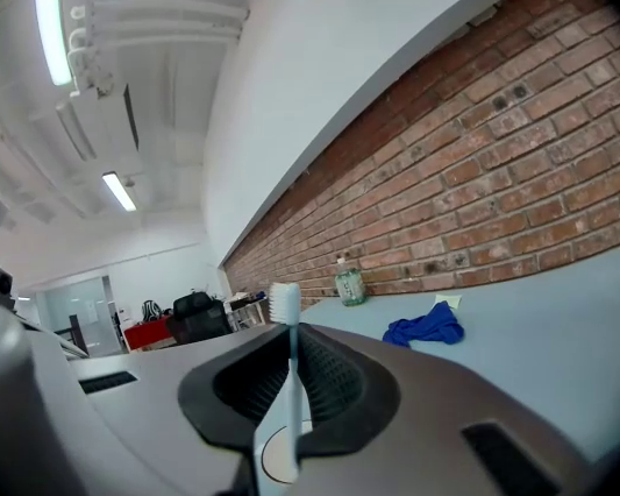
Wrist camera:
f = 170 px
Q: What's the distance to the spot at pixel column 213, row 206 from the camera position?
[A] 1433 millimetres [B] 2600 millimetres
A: B
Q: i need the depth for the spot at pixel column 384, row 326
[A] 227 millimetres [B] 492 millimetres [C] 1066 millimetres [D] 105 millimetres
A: B
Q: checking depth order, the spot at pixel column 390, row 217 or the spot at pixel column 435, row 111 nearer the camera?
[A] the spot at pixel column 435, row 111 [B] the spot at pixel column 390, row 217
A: A
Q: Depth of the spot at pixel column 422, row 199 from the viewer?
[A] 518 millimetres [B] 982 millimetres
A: A
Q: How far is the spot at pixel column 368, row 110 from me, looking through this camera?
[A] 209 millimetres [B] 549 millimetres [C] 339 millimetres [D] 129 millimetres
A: B
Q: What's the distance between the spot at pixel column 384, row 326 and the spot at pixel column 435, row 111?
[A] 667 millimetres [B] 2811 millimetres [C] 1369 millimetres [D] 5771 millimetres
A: A
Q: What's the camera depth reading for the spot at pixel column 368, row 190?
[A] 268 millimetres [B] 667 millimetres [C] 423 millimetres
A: B
